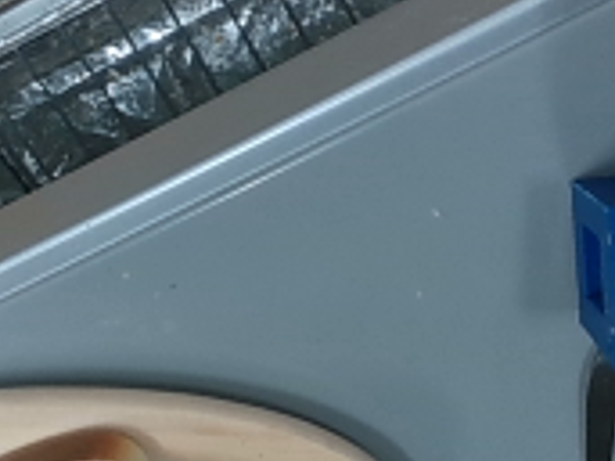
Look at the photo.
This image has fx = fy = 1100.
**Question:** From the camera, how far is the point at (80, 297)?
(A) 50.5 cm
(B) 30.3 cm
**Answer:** B

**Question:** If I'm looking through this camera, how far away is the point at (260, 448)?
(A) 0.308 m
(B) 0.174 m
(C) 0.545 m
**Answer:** A

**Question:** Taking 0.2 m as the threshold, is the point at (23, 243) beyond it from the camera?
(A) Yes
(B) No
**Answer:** A

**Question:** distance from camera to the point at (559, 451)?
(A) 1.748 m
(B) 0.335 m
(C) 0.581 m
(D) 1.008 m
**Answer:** B

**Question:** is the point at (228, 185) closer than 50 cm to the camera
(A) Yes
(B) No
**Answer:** A

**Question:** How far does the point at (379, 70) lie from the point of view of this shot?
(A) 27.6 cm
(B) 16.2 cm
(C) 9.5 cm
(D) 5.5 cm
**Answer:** A

